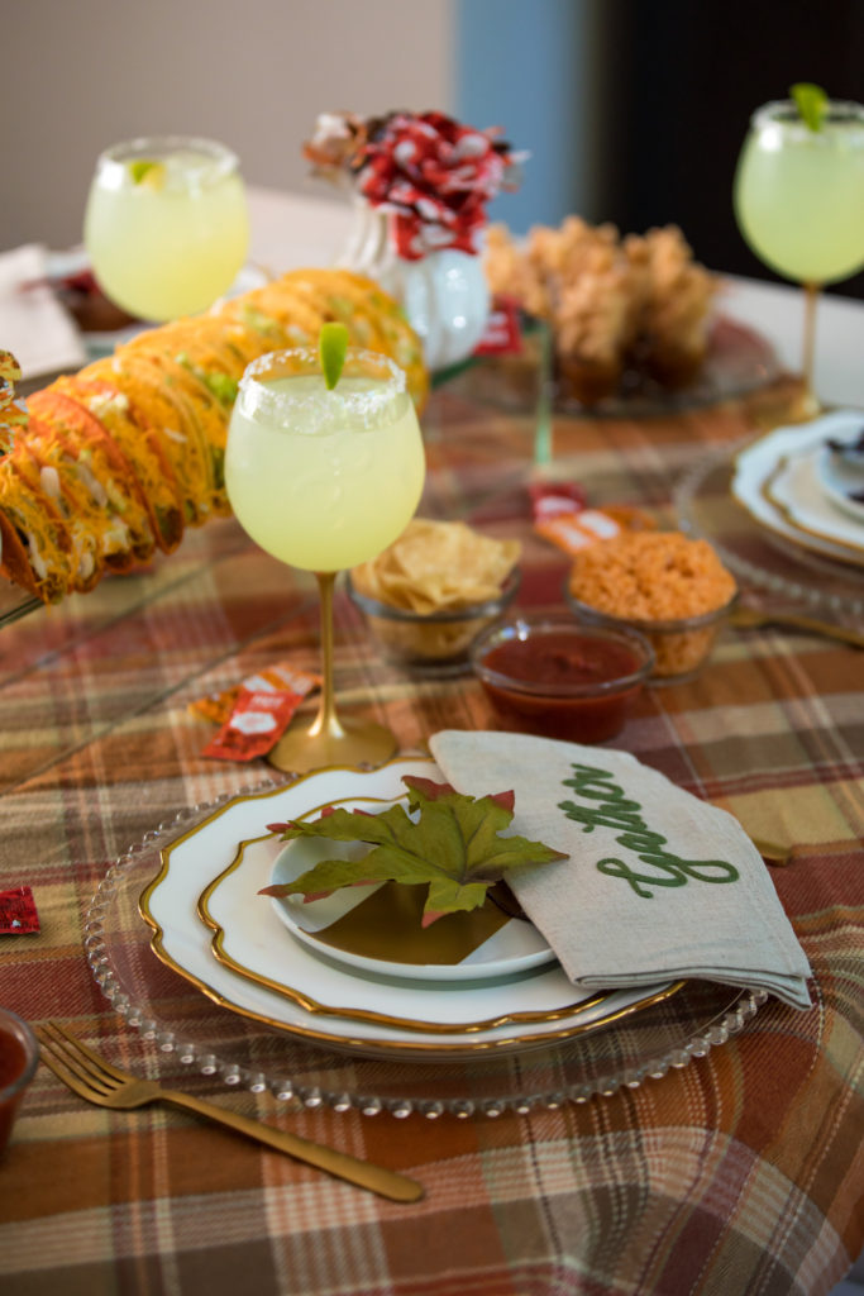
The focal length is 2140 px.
**What's the range from the camera to the gold fork at (148, 1091) (centimetres)? Digits only.**
98.5

**what is distance of the linen napkin at (631, 867) to the camera
I need it in centimetres. Digits only.**
105.6

**How far does the camera sit from the clear glass charger plate at (375, 1075) (centimetres)? Digits only.**
99.0

**distance camera the white plate with gold rim at (330, 984)
I need it in centimetres. Digits only.**
100.5

